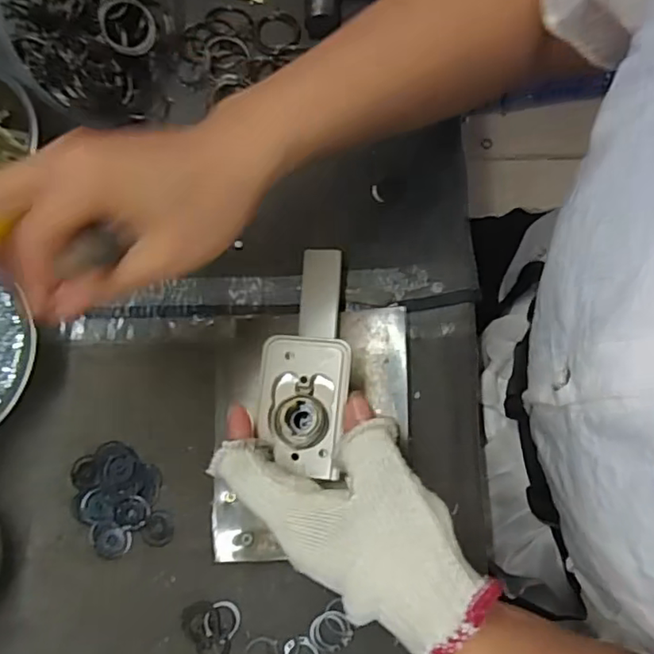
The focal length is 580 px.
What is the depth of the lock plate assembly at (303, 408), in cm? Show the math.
Edge pixels: (314, 338), (298, 474)
True size: about 7.7 cm
Size in pixels = sqrt((314 - 298)^2 + (474 - 338)^2) = 137 px
Distance = focal length * true size / size in pixels = 580 * 7.7 / 137 = 32.6 cm
